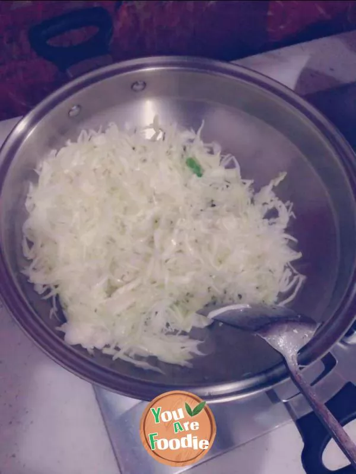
Depth of the black pot handle at pixel <67, 25> from the viewer?
The depth is 69.0 centimeters.
How wide is the shredded cabbage, so I know how far to open the claw?
Approximately 25.3 centimeters.
How long is the black pot handle at pixel <67, 25>?
It's about 8.5 centimeters long.
